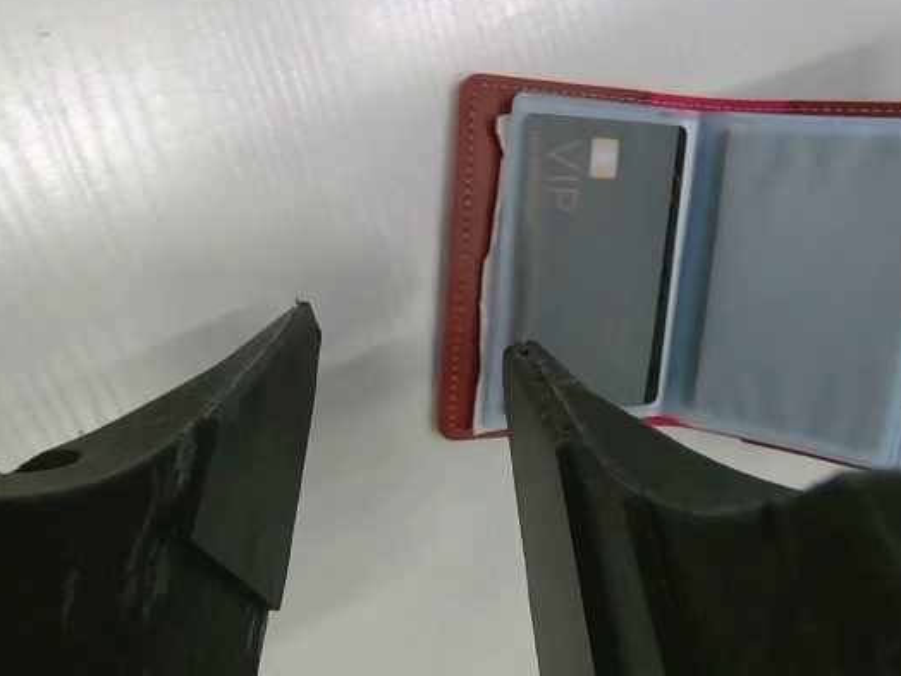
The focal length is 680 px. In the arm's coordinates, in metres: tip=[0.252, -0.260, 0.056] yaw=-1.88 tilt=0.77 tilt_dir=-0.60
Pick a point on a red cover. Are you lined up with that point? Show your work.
Red cover: at (487, 95)
Where the gripper would land, going straight down: (373, 318)
Error right in the image ≈ 0.031 m
Error up in the image ≈ 0.060 m
Image right, in the arm's axes = (cos(yaw), sin(yaw)) = (cos(-1.88), sin(-1.88)) = (-0.304, -0.953)
Image up, in the arm's axes = (-sin(yaw), cos(yaw)) = (0.953, -0.304)
Move = error right × image right + error up × image up = 0.031 × (-0.304, -0.953) + 0.060 × (0.953, -0.304) = (0.048, -0.048) m
Goal = tip + move = (0.252, -0.260) + (0.048, -0.048) = (0.300, -0.308) m
Length of the move = √(0.048² + (-0.048)²) = 0.068 m
Lined up (within 0.02 m)? 0.068 ≥ 0.02, so no
